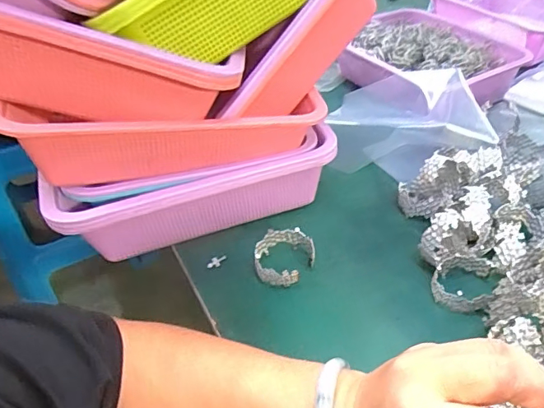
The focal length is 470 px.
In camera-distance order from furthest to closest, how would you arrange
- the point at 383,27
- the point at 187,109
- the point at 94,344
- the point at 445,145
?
1. the point at 383,27
2. the point at 445,145
3. the point at 187,109
4. the point at 94,344

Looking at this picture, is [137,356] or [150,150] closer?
[137,356]

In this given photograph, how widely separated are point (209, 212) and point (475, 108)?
0.392m

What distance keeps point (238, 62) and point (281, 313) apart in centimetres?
24.5

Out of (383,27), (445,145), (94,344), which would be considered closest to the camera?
(94,344)

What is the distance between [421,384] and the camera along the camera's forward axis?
201 mm

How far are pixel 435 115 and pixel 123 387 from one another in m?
0.514

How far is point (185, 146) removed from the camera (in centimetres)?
48.6

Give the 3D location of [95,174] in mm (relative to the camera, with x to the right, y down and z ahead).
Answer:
(-165, -25, 498)

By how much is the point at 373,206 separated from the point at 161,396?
35.4 cm

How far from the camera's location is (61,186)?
492 millimetres

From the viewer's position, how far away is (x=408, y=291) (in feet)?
1.511

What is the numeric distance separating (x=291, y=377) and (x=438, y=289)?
0.720 ft

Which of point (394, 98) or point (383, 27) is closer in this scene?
point (394, 98)

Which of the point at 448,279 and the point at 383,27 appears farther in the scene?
the point at 383,27

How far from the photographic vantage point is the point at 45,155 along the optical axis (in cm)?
45.8

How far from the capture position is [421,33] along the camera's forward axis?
790 millimetres

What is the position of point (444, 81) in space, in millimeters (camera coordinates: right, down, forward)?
(239, -168, 635)

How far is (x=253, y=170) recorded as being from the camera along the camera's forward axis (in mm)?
503

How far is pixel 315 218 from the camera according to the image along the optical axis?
56.8 centimetres

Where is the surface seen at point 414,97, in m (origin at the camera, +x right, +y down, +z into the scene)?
(0.201, -0.147, 0.651)

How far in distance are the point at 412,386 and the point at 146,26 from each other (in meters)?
0.347

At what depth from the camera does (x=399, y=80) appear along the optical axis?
0.680 m
